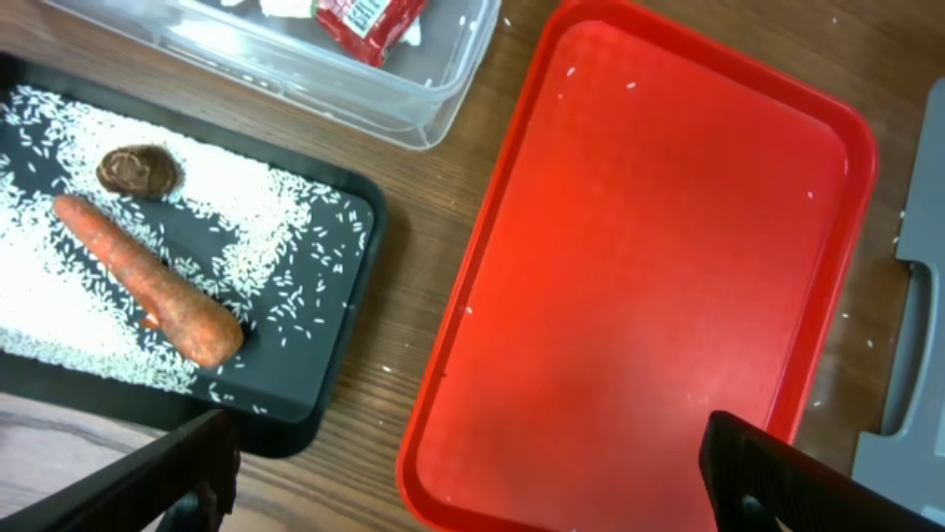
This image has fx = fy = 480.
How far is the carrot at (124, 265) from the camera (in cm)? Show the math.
Real span ~ 14.5 cm
Edge pixels: (53, 206), (232, 355)
Apparent span = sqrt((232 - 53)**2 + (355 - 206)**2) = 233 px
Depth = focal length * real span / apparent span = 480 * 14.5 / 233 = 29.9 cm
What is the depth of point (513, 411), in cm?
35.7
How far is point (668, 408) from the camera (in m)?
0.38
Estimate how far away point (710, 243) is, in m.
0.38
